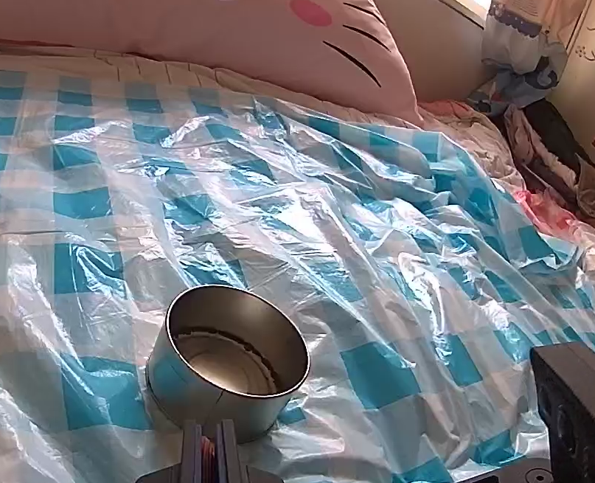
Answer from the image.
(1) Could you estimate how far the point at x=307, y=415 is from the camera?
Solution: Looks like 12.1in.
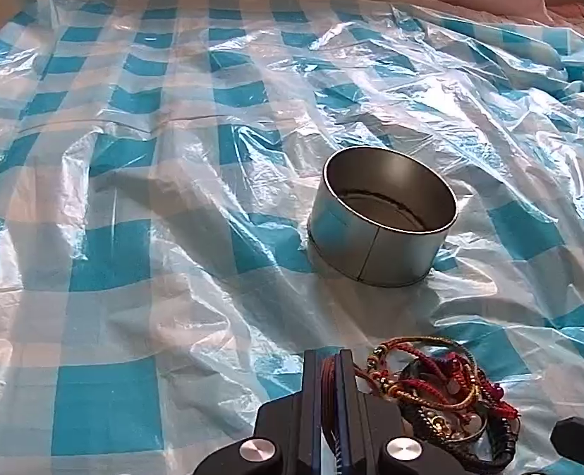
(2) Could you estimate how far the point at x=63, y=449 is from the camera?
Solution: Looks like 6.6in.
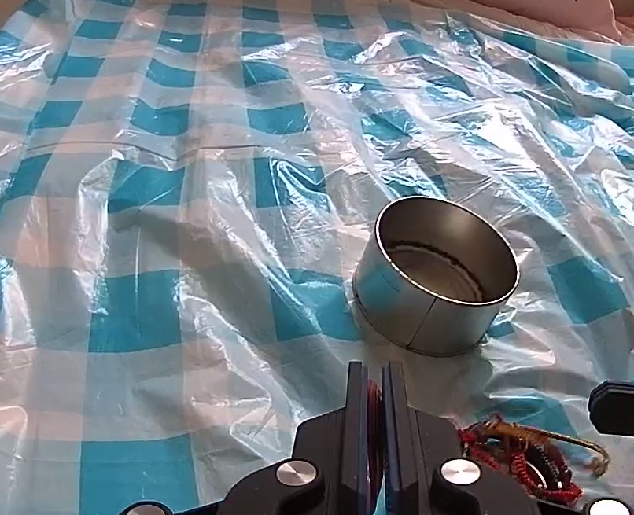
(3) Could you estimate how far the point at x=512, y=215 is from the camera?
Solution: Looks like 15.1in.
